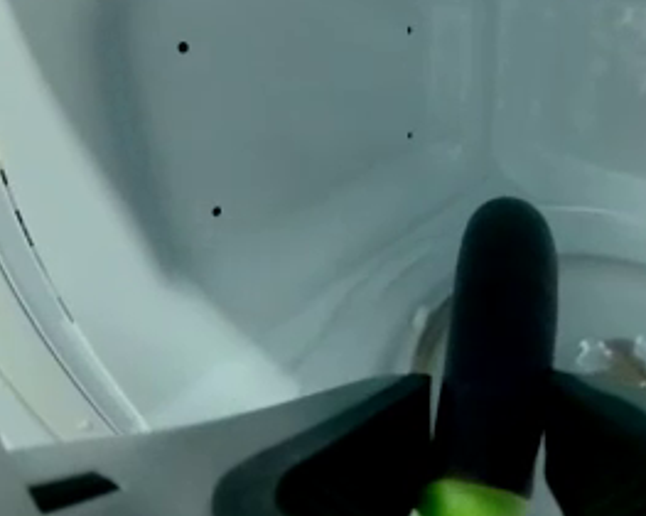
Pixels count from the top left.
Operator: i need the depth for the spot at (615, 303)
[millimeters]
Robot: ~138 millimeters
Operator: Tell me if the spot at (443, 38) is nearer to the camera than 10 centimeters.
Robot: No
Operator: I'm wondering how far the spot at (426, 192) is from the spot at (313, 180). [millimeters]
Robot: ~87 millimeters
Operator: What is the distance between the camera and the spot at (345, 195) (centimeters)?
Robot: ~19.3 centimeters
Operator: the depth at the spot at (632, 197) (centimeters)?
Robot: ~18.6 centimeters
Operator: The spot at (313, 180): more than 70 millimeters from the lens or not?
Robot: Yes
